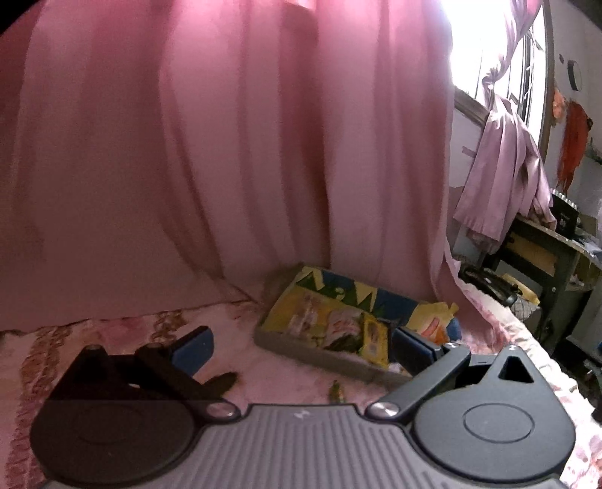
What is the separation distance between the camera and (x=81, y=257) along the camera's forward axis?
36.9 cm

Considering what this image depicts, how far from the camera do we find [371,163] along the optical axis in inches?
18.74

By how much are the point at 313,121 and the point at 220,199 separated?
8.84 inches

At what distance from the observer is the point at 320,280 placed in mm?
599

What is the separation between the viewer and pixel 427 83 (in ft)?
1.41

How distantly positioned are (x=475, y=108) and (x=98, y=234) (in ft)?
3.36

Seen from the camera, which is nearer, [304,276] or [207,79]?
[207,79]

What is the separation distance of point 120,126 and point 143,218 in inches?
6.86

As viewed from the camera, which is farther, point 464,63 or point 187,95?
point 464,63

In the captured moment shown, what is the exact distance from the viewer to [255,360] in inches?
14.67

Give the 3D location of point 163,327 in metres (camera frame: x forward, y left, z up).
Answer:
(0.363, 0.203, -0.096)

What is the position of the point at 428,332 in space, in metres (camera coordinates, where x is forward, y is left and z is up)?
(0.394, -0.195, -0.110)

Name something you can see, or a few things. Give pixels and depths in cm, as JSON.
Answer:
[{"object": "pale crinkled pouch", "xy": [340, 327], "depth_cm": 45.5}, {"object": "yellow rectangular packet", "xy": [374, 336], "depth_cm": 42.8}, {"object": "bedsheet", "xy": [112, 331], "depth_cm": 31.2}, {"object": "small dark green scrap", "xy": [336, 391], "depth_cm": 34.4}, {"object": "shallow cardboard box", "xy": [312, 350], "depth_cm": 38.0}, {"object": "pink curtain", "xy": [225, 150], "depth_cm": 40.6}]

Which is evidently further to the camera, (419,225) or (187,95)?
(419,225)

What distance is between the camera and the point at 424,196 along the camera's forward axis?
1.686ft

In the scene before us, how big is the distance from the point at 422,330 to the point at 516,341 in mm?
218

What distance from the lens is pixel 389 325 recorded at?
0.50 meters

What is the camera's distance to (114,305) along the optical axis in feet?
1.15
